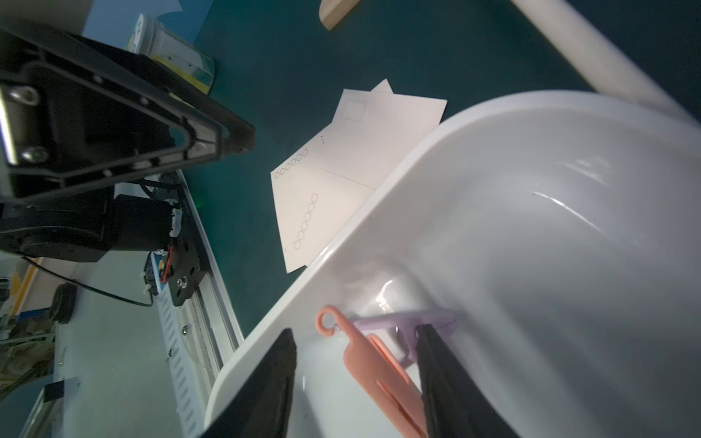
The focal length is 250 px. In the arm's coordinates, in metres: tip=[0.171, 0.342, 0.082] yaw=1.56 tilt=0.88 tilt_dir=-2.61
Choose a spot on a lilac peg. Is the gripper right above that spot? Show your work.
Lilac peg: at (382, 322)
Going straight down, the gripper lands at: (352, 345)
Gap right in the image ≈ -0.012 m, after correcting for the viewing angle (in raw pixels, the point is right of the landing spot)
Gap up in the image ≈ 0.000 m
Image right, in the arm's axes = (cos(yaw), sin(yaw)) = (cos(1.56), sin(1.56)) = (0.011, 1.000)
Image up, in the arm's axes = (-sin(yaw), cos(yaw)) = (-1.000, 0.011)
Move = gap right · image right + gap up · image up = -0.012 · (0.011, 1.000) + 0.000 · (-1.000, 0.011) = (0.000, -0.012) m
Target = tip + move = (0.171, 0.342) + (0.000, -0.012) = (0.171, 0.330) m
Distance to move = √(0.000² + (-0.012)²) = 0.012 m
Lined up (within 0.02 m)? 0.012 < 0.02, so yes
